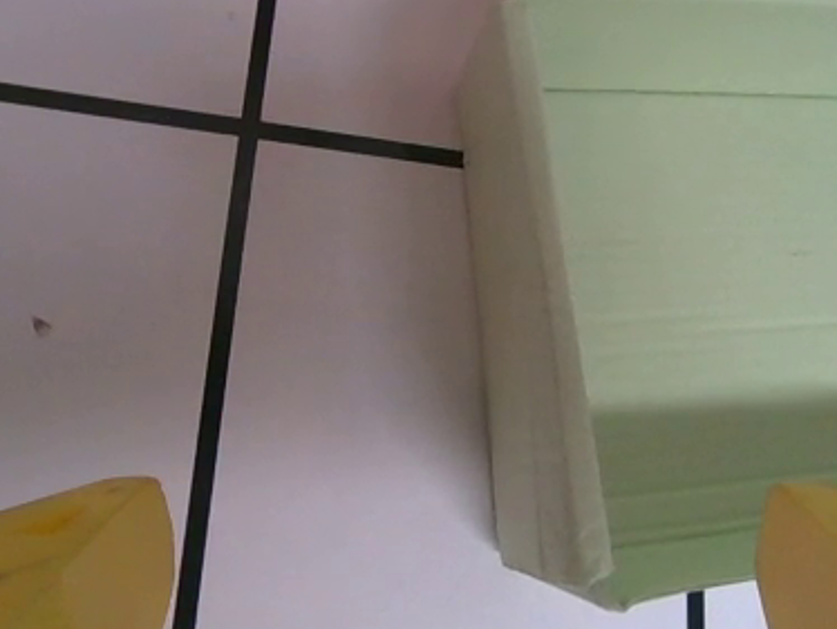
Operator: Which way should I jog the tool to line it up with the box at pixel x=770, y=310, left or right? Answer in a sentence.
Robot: Relative to my fingers, the box at pixel x=770, y=310 is on my right.
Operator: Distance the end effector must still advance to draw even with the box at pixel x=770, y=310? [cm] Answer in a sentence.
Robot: The remaining forward travel before the fingers are even with the box at pixel x=770, y=310 is 10.2 centimetres.
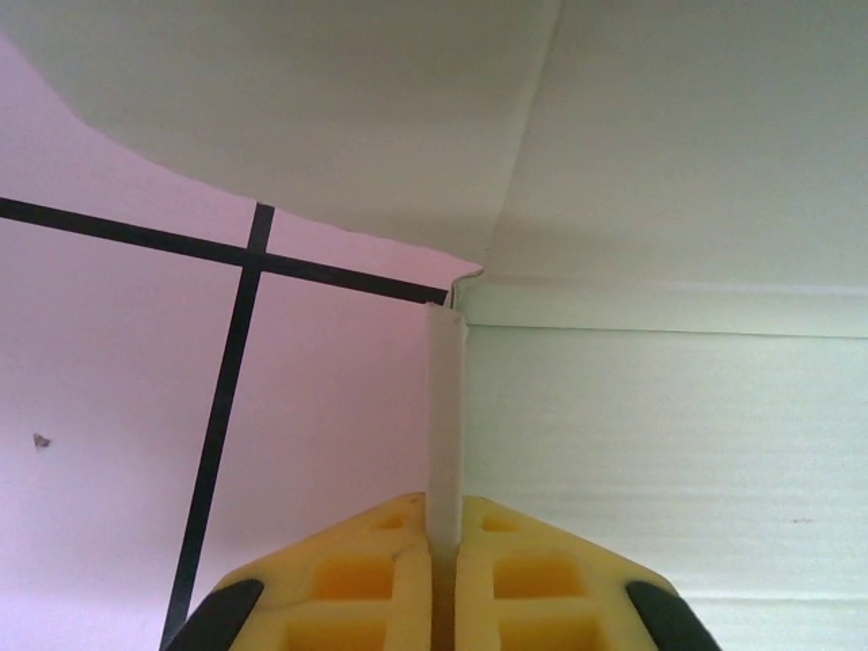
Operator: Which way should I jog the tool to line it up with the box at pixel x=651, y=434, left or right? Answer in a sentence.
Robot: Relative to my fingers, the box at pixel x=651, y=434 is on my right.
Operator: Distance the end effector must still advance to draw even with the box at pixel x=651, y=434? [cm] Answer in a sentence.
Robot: The remaining forward travel before the fingers are even with the box at pixel x=651, y=434 is 2.3 centimetres.
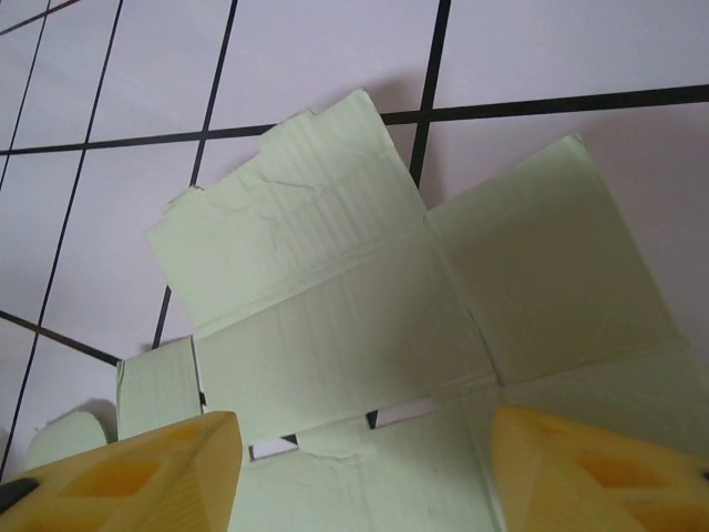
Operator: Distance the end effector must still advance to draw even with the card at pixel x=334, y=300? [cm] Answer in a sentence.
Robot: The remaining forward travel before the fingers are even with the card at pixel x=334, y=300 is 4.7 centimetres.
